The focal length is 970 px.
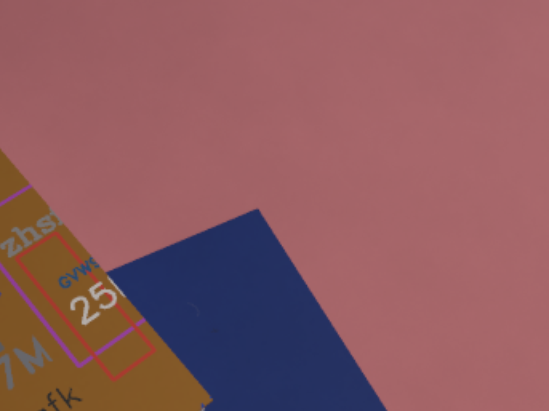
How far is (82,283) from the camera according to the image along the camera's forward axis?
357 millimetres

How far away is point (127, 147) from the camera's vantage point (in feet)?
1.416

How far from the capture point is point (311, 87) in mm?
462

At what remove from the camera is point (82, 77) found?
0.450 metres

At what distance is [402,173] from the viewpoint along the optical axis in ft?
1.449

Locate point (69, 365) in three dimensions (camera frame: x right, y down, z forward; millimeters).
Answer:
(-72, 56, 340)

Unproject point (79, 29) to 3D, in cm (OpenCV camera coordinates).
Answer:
(-9.5, -8.6, 46.5)

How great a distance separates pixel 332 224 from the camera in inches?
16.65

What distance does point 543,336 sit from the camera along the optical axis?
0.407 m

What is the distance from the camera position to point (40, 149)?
426 mm

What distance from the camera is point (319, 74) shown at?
467 mm
